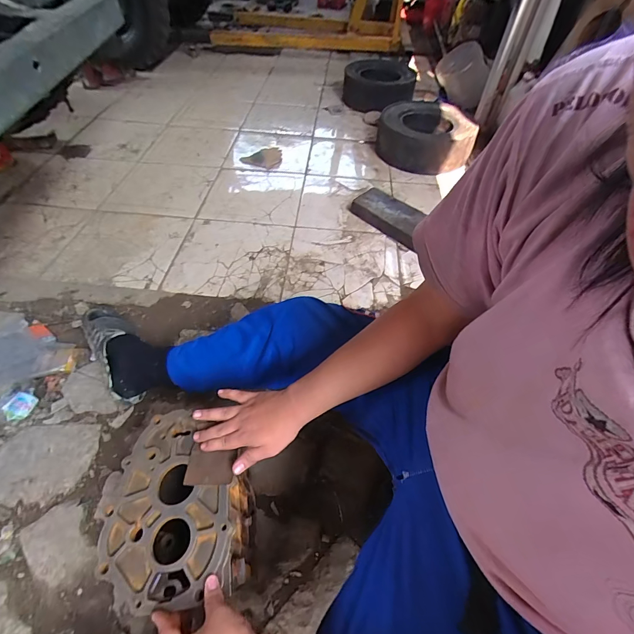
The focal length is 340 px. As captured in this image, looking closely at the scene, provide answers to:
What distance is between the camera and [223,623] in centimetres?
39.4

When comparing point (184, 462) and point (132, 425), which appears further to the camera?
point (132, 425)

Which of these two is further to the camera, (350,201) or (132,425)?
(350,201)

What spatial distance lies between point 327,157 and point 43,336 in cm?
145.3

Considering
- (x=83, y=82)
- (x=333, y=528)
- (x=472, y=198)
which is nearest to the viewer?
(x=472, y=198)

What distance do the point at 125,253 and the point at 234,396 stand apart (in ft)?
2.870

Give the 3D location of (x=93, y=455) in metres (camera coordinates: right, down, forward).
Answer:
(-0.518, 0.320, 0.789)

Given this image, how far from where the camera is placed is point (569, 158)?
22.9cm

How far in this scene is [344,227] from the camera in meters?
1.385

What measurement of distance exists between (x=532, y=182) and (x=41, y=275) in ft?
4.432

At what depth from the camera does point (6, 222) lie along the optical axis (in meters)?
1.217

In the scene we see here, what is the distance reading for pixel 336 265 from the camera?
124.2 cm

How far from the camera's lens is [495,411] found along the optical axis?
12.85 inches

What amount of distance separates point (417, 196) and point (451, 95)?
98.5 centimetres

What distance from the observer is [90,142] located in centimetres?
154.9

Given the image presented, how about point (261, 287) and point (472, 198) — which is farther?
point (261, 287)

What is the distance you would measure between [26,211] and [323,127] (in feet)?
4.983

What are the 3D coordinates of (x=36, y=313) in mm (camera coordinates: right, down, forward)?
(-831, -10, 1009)

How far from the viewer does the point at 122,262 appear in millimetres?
1162

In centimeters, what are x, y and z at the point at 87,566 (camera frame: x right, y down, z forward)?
(-45.1, 49.0, 66.9)

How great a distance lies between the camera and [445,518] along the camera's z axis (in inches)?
15.92

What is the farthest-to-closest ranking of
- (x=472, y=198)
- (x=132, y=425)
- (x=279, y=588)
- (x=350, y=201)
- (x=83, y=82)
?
(x=83, y=82), (x=350, y=201), (x=132, y=425), (x=279, y=588), (x=472, y=198)

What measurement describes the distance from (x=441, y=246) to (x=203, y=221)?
1152 mm
